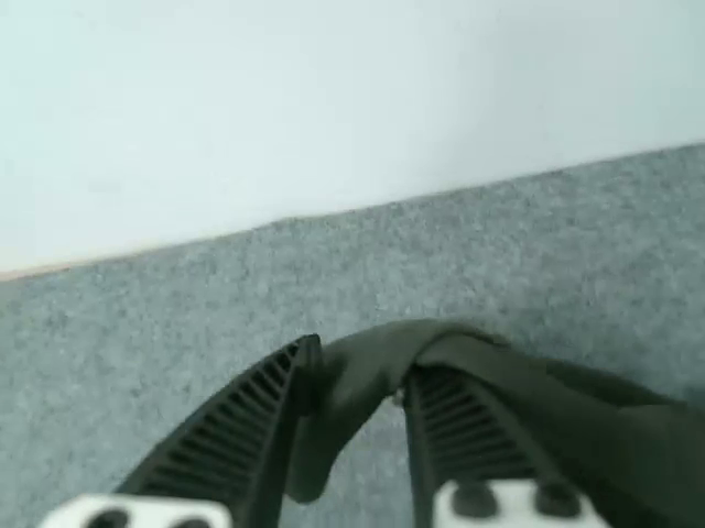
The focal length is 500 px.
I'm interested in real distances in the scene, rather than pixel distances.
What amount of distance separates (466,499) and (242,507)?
0.034 metres

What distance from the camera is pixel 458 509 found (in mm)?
74

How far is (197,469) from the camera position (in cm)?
8.5

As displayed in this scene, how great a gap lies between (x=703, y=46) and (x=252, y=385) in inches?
12.65

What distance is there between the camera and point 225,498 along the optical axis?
79 mm

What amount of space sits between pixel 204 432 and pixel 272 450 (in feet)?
0.044

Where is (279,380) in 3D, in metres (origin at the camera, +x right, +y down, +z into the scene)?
(-0.015, 0.028, 0.114)

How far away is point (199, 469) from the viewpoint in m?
0.085

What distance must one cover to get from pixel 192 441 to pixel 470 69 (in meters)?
0.271

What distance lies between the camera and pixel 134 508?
2.87 inches

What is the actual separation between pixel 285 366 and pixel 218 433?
0.029 m

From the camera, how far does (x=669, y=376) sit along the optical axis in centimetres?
22.1

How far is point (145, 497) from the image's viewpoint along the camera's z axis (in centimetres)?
7.8

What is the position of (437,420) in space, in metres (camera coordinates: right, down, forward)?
(0.018, 0.031, 0.095)

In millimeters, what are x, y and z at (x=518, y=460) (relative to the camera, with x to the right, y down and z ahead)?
(30, 34, 85)

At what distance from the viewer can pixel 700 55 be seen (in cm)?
28.2

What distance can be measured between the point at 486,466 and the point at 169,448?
0.055 metres

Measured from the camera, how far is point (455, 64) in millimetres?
298
